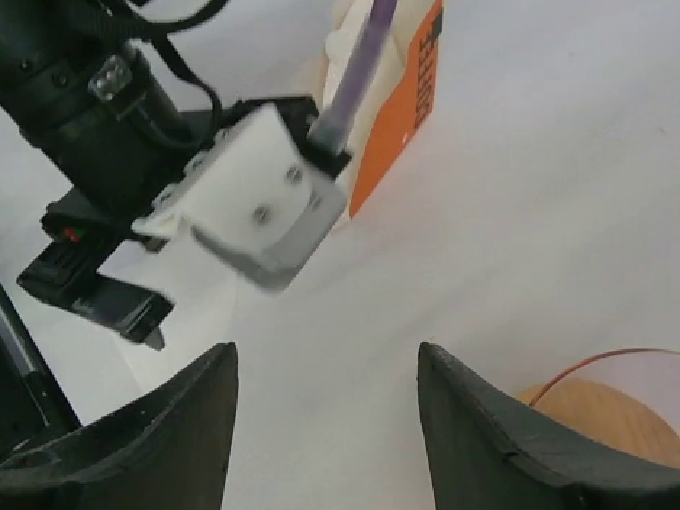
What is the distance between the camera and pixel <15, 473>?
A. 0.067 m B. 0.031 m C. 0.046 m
A. 0.067 m
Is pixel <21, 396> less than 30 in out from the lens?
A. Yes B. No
A. Yes
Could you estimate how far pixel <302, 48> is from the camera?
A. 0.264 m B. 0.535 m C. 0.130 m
B. 0.535 m
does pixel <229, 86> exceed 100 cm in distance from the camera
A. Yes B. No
B. No
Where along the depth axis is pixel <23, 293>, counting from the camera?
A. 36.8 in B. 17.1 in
B. 17.1 in
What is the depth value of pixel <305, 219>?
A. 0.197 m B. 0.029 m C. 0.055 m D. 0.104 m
A. 0.197 m
